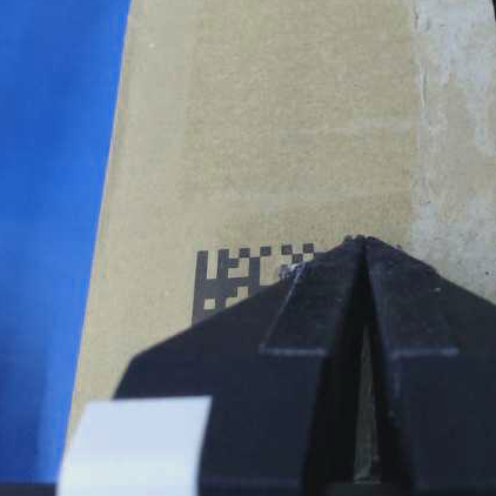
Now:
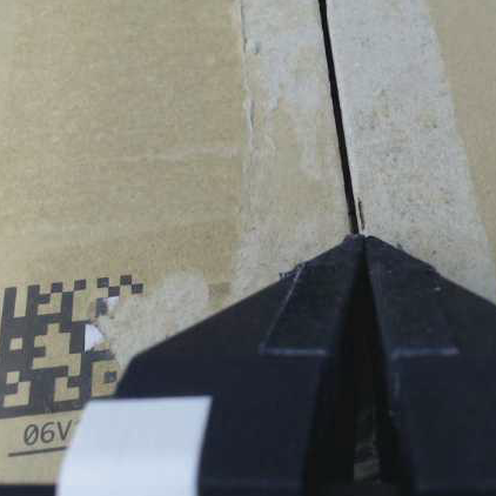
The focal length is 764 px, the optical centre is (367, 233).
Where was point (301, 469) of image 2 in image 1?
on the gripper
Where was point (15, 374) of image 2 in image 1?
hidden
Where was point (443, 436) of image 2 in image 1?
on the gripper
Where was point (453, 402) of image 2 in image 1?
on the gripper
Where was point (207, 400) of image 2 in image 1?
on the gripper
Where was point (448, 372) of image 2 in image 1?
on the gripper
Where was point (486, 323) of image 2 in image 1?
on the gripper
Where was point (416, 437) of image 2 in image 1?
on the gripper
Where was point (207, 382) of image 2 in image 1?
on the gripper
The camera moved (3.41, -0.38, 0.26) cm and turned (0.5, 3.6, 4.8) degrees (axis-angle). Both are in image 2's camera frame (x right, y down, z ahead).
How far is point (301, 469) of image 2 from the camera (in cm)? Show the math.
In image 1: it moves with the camera, so can't triangulate
Estimated depth ≈ 7.2 cm
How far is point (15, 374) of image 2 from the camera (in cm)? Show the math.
In image 1: hidden, so can't triangulate
Estimated depth ≈ 16.8 cm
